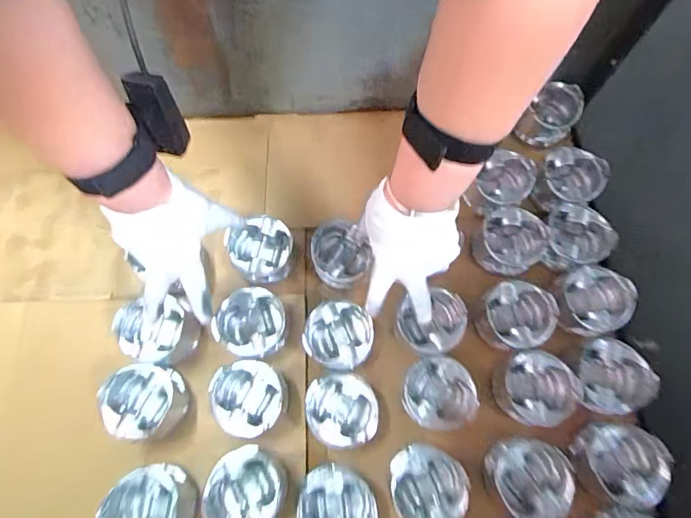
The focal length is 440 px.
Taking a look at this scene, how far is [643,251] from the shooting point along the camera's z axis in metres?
0.580

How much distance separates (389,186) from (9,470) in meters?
0.637

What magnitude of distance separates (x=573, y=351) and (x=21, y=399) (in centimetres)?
77.6

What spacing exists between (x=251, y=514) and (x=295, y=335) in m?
0.221

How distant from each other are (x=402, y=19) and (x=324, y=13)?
0.324ft

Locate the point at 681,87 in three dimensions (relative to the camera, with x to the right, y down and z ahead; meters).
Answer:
(0.392, -0.200, 0.518)

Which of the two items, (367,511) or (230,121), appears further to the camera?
(230,121)

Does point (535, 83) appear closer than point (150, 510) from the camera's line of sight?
Yes

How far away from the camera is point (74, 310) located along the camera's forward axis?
2.159 ft

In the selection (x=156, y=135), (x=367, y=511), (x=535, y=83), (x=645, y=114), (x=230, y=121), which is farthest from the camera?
(x=230, y=121)

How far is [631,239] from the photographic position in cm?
59.1

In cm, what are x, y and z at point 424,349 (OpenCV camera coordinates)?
(9.8, 11.4, 55.4)

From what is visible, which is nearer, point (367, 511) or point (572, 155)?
point (367, 511)

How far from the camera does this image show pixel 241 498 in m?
0.539

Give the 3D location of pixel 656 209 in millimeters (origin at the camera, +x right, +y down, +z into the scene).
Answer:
(393, -63, 561)

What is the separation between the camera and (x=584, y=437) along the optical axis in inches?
21.08

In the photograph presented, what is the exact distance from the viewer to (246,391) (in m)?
0.572

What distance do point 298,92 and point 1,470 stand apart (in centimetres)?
66.3

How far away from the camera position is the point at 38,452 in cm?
63.3

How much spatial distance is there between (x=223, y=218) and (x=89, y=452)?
50.1 cm

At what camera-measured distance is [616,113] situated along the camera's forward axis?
59.5 centimetres

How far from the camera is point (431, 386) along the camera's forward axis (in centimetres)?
57.7

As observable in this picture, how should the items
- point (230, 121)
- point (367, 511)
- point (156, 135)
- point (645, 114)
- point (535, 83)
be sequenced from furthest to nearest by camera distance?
point (230, 121) → point (645, 114) → point (367, 511) → point (156, 135) → point (535, 83)
